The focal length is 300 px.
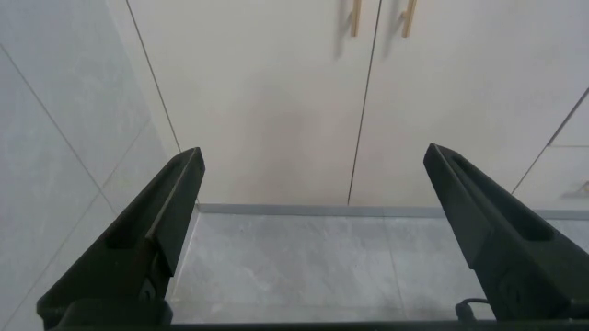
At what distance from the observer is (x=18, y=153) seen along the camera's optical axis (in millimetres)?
322

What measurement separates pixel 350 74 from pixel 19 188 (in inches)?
18.67

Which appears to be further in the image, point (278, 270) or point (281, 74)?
point (278, 270)

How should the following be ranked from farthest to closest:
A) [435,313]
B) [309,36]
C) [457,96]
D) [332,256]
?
1. [332,256]
2. [435,313]
3. [457,96]
4. [309,36]

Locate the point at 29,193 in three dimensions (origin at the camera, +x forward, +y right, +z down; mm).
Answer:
(337, -300, 28)

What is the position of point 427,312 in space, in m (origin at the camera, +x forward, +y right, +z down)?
(0.666, 0.295, 0.319)

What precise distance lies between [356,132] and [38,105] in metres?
0.494

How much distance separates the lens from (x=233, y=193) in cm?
73.3

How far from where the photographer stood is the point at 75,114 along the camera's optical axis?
1.296 ft

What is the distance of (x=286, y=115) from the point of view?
575mm

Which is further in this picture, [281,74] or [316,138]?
[316,138]

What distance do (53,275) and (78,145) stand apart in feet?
0.553

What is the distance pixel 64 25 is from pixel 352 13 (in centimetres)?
38.0

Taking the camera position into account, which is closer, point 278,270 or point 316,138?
point 316,138

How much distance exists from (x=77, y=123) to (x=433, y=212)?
820 mm

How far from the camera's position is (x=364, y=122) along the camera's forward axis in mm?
586

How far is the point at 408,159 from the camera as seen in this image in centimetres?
65.4

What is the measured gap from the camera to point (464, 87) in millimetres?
529

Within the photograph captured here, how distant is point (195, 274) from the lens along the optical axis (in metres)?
0.724

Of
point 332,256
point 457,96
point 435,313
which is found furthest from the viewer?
point 332,256

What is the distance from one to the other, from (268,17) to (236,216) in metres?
0.549

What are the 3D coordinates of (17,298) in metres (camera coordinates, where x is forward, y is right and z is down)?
(0.330, -0.306, 0.143)

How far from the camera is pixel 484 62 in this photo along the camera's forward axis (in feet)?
1.627
